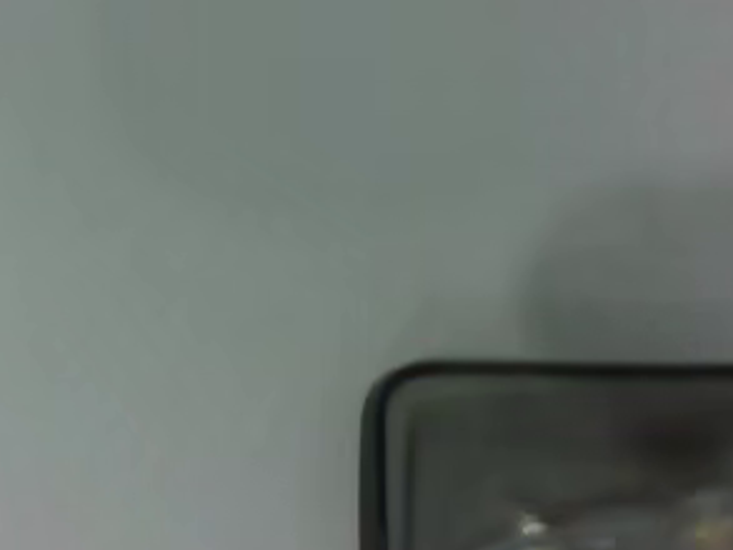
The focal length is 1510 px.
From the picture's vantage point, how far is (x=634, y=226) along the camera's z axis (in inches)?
10.50

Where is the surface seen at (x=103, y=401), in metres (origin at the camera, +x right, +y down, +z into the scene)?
(-0.043, 0.021, 0.244)

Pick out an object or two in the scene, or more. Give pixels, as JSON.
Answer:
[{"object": "case", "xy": [586, 388]}]

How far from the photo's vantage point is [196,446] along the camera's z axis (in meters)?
0.246

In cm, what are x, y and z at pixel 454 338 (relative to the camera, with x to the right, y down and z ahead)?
(1.5, 1.1, 25.8)

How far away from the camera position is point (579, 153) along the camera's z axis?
266 mm

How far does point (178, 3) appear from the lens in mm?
252

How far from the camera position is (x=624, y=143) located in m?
0.268

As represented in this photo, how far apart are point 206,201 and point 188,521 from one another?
0.053 metres

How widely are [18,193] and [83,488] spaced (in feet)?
0.161

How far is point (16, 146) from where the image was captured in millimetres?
244

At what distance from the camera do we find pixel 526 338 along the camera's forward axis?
10.26 inches

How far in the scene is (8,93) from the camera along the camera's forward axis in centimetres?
24.4

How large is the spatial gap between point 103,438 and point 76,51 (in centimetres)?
6.4
